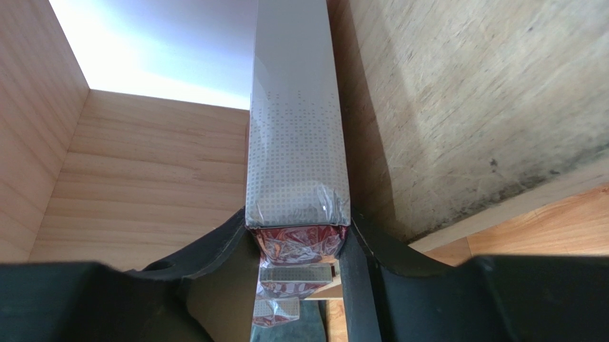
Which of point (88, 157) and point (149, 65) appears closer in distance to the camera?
point (88, 157)

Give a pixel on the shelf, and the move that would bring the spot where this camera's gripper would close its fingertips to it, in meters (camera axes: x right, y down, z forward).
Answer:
(143, 171), offset (-0.146, -0.016, 0.135)

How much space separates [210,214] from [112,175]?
0.309 feet

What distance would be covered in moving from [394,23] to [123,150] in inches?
10.47

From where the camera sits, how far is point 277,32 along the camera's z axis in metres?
0.155

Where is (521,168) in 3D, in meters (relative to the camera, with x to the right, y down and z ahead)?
(0.050, 0.000, 0.068)

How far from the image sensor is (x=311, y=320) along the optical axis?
2.541 ft

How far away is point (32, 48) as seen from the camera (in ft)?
0.718

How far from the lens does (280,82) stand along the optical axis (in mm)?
139

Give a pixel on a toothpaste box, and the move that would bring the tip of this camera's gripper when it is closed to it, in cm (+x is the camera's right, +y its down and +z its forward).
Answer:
[297,142], offset (-0.1, -2.8, -2.6)

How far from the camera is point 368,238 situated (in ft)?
0.311

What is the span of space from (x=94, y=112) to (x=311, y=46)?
256 mm

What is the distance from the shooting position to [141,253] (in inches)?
9.94

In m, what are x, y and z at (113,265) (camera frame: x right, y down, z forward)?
(-0.150, 0.076, 0.243)

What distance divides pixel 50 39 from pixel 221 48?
0.167m

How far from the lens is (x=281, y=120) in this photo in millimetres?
129

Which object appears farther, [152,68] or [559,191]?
[152,68]

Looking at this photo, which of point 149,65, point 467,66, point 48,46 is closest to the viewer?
point 467,66

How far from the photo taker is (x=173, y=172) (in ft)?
0.960
